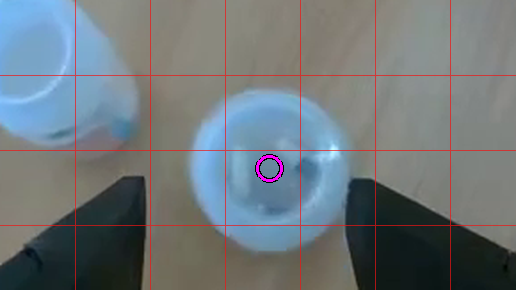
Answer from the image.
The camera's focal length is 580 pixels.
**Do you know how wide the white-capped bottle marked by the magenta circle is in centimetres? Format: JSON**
{"result_cm": 4.6}

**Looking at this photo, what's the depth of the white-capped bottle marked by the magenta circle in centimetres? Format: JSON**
{"result_cm": 16.9}

